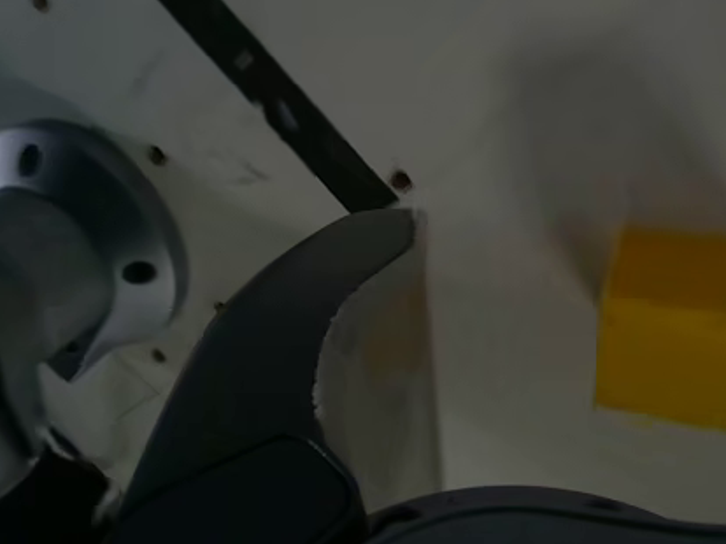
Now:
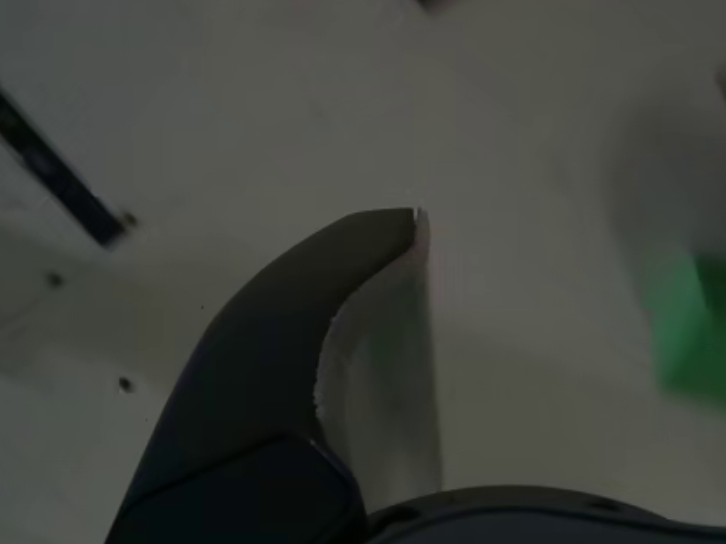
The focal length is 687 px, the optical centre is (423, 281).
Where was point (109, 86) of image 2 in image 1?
out of view
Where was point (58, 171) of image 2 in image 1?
[309, 123]
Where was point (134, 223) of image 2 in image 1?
[405, 185]
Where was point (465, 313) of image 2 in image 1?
out of view
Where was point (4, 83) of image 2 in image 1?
[245, 10]
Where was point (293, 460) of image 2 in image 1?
on the gripper
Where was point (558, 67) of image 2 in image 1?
out of view
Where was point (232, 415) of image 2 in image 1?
on the gripper
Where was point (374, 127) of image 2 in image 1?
out of view
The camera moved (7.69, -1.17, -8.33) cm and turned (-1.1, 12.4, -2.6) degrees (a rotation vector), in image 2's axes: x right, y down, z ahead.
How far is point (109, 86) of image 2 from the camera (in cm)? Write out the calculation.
Match in image 1: out of view, so can't triangulate
Depth by eye ≈ 27.4 cm
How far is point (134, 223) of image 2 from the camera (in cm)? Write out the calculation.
Match in image 1: (405, 185)
Lens distortion: small
With the camera's turn undone = (405, 185) rotated by (1.1, -12.4, 2.6) degrees = (258, 164)
Disparity in x = 258 - 134 = 124 px
Pixels from centre = 258 - 423 = -165 px
Depth = (focal length × move right - pixels from centre × move ahead) / disparity = (687 × 7.69 - (-165) × (-8.33)) / 124 = (5283.03 - 1374.45) / 124 = 3908.58 / 124 = 31.5 cm
